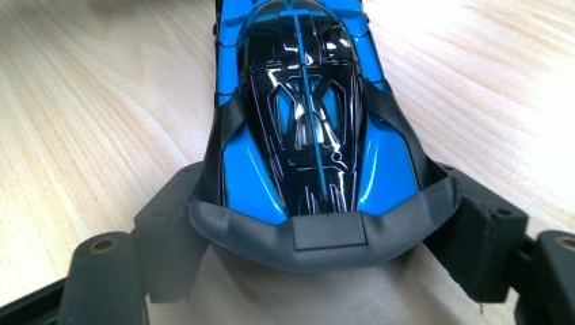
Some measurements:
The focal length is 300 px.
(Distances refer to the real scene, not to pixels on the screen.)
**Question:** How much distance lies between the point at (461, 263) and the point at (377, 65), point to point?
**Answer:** 63 millimeters.

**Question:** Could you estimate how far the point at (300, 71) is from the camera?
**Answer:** 84 millimeters.

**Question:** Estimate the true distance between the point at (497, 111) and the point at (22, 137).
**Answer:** 206 millimeters.

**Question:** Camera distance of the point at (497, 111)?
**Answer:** 128 millimeters.

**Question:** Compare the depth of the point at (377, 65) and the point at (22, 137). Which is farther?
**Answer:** The point at (22, 137).

